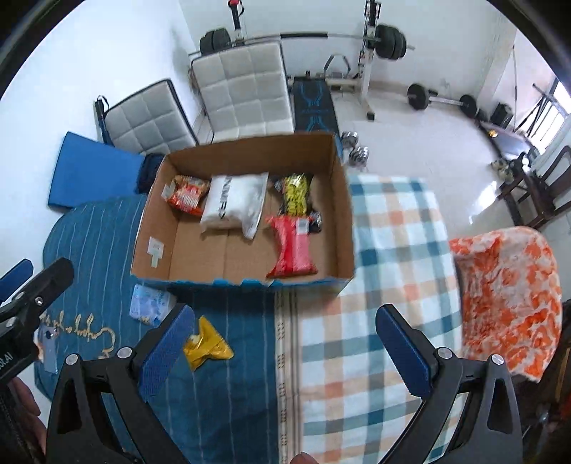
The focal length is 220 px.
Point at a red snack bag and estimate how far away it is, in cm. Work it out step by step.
Position in the image: (292, 231)
Edges: (289, 216), (292, 276)
Size in pixels = sqrt((292 - 289)**2 + (276 - 216)**2) = 60 px
Actual size ~ 10.0 cm
Distance = focal length * actual size / size in pixels = 220 * 10.0 / 60 = 36.7 cm
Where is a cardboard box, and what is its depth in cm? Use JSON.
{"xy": [173, 252], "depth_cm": 41.2}
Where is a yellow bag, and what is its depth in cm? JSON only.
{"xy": [205, 345], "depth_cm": 31.9}
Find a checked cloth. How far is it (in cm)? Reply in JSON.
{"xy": [345, 402], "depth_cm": 28.6}
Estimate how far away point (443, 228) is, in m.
0.38
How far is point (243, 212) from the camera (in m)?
0.37
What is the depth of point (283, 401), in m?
0.30
